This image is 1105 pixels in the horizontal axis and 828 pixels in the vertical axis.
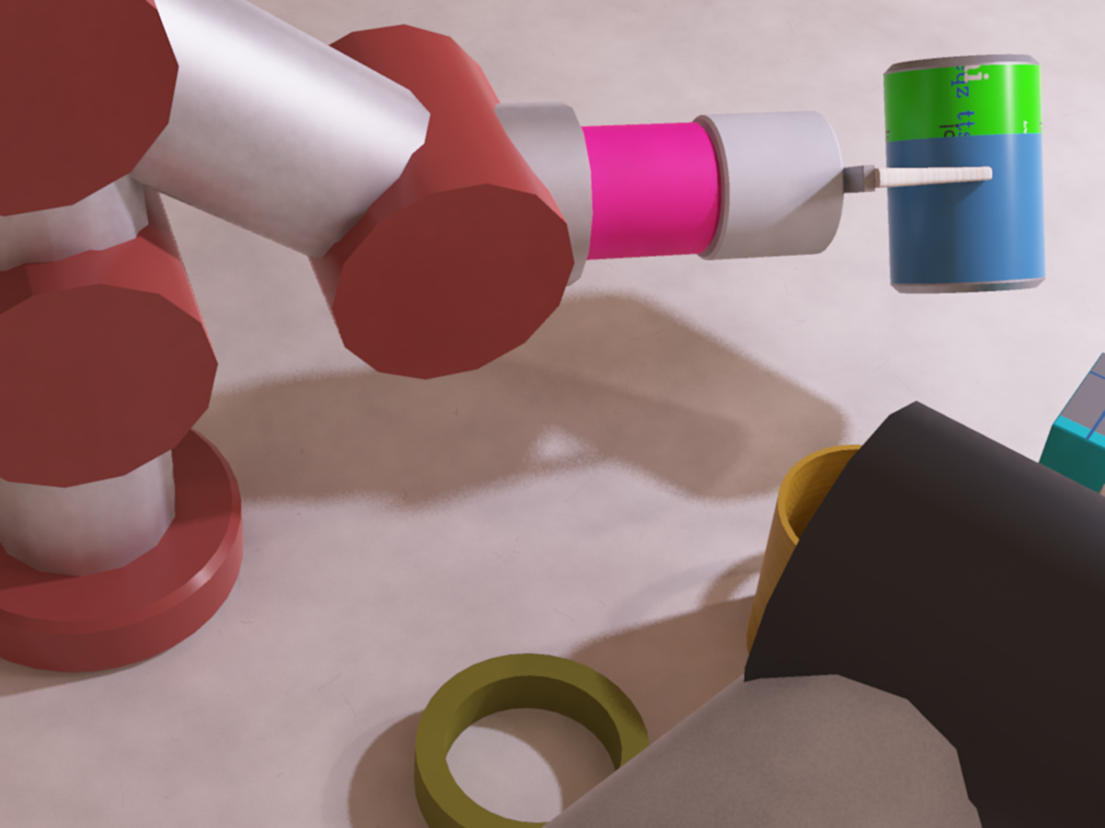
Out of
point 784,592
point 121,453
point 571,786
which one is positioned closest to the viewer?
point 784,592

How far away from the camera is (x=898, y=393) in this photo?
1060 mm

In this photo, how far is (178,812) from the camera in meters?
0.84

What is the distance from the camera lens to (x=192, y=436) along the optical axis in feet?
3.12

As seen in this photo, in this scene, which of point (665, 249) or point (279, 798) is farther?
point (665, 249)

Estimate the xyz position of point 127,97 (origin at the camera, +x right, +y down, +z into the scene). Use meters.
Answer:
(-0.148, -0.110, 0.698)

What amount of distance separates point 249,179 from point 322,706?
24.7 cm

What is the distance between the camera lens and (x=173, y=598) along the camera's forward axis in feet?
2.90

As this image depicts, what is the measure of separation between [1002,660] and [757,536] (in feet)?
1.95

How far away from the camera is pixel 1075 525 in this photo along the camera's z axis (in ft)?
1.31

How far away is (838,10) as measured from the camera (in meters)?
1.31

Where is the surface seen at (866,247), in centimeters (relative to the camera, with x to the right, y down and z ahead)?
(18.0, -9.5, 114.4)

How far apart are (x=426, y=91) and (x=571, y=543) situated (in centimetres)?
23.7

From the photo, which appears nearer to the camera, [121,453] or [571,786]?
[121,453]

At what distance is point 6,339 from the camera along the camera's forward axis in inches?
29.71

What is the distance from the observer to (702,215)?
90.1 centimetres

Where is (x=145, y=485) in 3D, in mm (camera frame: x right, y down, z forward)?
(-177, 31, 872)

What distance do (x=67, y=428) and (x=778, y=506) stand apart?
0.988ft

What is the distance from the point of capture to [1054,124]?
1.24 m

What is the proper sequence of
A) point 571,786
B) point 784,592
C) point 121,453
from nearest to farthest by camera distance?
point 784,592, point 121,453, point 571,786

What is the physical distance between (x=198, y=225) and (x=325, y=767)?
1.218ft

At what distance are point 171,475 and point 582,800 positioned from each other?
515mm

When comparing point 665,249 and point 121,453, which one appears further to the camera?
point 665,249
